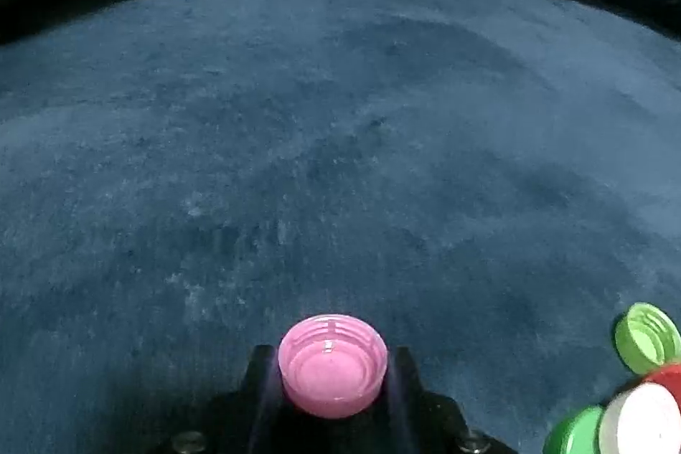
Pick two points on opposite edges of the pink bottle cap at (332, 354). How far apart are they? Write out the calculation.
True size ≈ 3.0 cm
Opposite edges: (327, 419), (336, 314)
Size in the image = √((336 − 327)² + (419 − 314)²) = 105 px
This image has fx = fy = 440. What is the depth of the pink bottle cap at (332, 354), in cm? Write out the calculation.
Distance from the camera = focal length × true size ÷ size in the image = 440 × 3.0 ÷ 105 = 12.6 cm
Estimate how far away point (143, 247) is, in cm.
15.0
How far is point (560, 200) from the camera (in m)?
0.189
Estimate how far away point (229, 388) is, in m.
0.123
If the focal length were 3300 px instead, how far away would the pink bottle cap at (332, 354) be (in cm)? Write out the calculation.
Distance from the camera = focal length × true size ÷ size in the image = 3300 × 3.0 ÷ 105 = 94.3 cm
